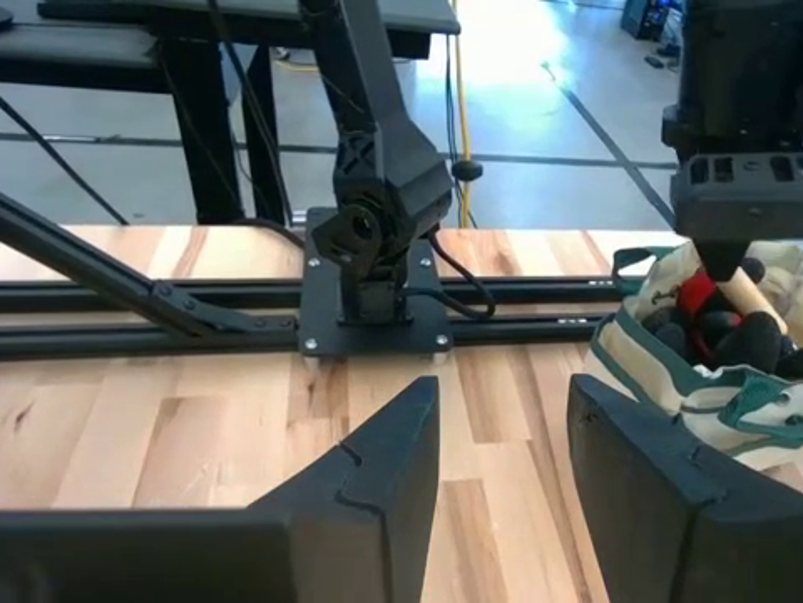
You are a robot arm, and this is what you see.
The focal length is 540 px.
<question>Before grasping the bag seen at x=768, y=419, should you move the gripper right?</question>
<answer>yes</answer>
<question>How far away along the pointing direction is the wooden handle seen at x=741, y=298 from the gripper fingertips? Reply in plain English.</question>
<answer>9.4 in along the approach axis.</answer>
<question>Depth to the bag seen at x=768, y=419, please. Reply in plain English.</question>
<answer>12.5 in, roughly.</answer>
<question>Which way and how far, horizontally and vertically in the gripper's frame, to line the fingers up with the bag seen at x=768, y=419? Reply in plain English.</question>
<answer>To center the bag seen at x=768, y=419 on the tool axis, the gripper moves 6.7 in to the right and 4.7 in down.</answer>
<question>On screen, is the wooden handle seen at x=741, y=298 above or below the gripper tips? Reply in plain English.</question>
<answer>The wooden handle seen at x=741, y=298 appears above the gripper tips in the photo.</answer>
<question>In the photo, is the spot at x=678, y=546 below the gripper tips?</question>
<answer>Yes.</answer>
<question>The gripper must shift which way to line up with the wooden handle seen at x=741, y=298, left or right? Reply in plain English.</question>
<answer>Right, as far as I can tell.</answer>
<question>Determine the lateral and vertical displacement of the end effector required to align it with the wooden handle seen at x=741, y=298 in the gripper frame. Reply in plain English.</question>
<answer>Move the gripper 6.9 in to the right and 2.6 in down.</answer>
